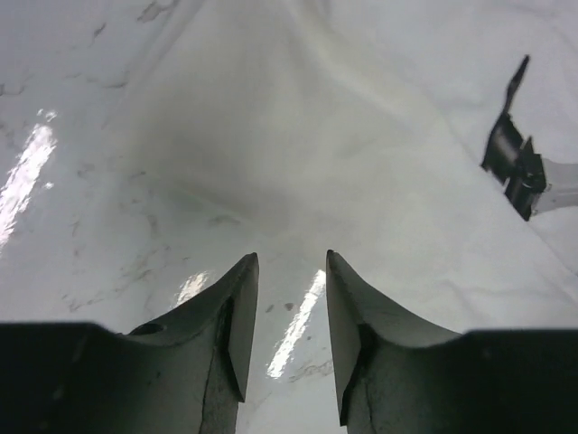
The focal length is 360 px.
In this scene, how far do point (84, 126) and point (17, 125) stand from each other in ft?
0.071

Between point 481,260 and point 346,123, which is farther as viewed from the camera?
point 481,260

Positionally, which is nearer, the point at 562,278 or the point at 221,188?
the point at 221,188

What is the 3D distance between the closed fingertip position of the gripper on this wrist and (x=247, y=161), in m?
0.056

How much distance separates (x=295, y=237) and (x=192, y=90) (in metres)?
0.089

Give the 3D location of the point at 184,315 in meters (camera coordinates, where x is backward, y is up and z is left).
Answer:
(-0.083, -0.023, 0.026)

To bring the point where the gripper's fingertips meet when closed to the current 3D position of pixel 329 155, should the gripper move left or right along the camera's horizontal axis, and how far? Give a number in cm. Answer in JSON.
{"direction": "right", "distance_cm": 2.1}

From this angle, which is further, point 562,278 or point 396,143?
point 562,278

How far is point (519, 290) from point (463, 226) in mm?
107

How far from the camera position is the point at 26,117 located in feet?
0.430

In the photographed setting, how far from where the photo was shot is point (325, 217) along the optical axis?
20.0 centimetres

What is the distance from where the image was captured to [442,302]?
262 mm

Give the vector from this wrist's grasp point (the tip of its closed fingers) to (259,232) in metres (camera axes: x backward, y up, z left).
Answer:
(-0.034, 0.011, 0.016)

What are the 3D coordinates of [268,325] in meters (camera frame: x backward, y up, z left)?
(-0.197, -0.060, 0.014)

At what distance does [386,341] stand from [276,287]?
13.7 centimetres

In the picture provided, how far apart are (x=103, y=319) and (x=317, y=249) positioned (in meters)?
0.112

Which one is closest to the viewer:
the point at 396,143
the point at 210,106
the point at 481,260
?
the point at 210,106

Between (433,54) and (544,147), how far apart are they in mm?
142

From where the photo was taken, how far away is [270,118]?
17.4cm

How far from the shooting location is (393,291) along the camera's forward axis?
0.236 m

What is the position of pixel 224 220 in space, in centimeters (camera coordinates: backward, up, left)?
(-17.4, -0.1, 3.4)

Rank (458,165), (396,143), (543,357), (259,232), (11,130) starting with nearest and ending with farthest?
(543,357), (11,130), (259,232), (396,143), (458,165)

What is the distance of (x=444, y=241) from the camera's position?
24.9 centimetres

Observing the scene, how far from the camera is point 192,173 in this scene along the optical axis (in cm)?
16.2

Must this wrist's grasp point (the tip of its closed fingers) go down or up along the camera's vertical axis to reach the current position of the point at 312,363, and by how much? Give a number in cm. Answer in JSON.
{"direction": "down", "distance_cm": 7.1}

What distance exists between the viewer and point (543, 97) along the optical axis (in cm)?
26.7

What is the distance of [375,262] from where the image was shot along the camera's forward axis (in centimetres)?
22.3
